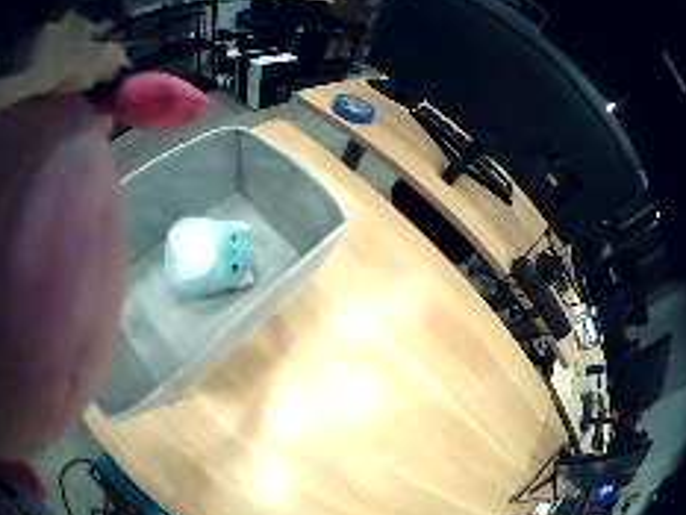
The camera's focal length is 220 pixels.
camera-to-surface at (319,75) minus camera-to-surface at (463,122)? No need to be exact. Answer in a sentence. -> It's 149 cm deeper.
What is the depth value of the surface at (410,201)? No need to be exact. Tell me briefly. -> Approximately 94 cm.
From the camera, how far is the surface at (304,304)? No need to be exact. Answer in a sentence. -> The camera is 36 cm from the surface at (304,304).
